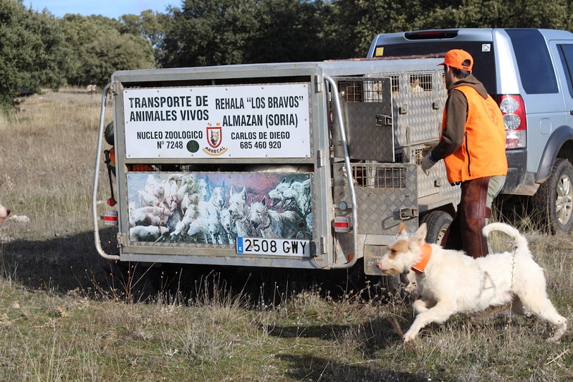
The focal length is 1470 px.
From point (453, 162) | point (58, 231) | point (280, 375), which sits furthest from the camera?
point (58, 231)

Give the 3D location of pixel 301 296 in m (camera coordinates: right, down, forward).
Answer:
(0.13, 0.87, 12.18)

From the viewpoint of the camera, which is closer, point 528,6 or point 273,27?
point 528,6

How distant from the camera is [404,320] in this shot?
10875mm

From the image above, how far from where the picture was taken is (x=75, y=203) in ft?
72.1

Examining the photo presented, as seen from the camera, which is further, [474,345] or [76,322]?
[76,322]

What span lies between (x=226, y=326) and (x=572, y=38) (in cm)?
818

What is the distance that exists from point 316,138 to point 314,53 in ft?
215

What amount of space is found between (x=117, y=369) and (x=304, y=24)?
6864 cm

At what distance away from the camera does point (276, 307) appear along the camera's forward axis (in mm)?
12312

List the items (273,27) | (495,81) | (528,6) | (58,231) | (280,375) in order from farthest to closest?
1. (273,27)
2. (528,6)
3. (58,231)
4. (495,81)
5. (280,375)

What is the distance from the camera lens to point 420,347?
951cm

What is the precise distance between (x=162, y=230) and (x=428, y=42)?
5.98m

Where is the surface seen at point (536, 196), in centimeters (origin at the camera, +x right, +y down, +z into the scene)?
(282, 6, 1650)

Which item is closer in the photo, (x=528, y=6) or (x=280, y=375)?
(x=280, y=375)

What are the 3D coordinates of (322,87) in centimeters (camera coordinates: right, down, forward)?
(26, -73, 1040)

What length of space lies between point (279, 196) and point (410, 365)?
207 centimetres

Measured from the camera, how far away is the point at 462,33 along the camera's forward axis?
52.1 feet

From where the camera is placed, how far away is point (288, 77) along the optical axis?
11.0 meters

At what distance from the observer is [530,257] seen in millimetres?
9883

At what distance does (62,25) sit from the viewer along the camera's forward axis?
61156mm

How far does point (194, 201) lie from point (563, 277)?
11.4 feet

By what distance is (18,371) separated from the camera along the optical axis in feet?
30.6
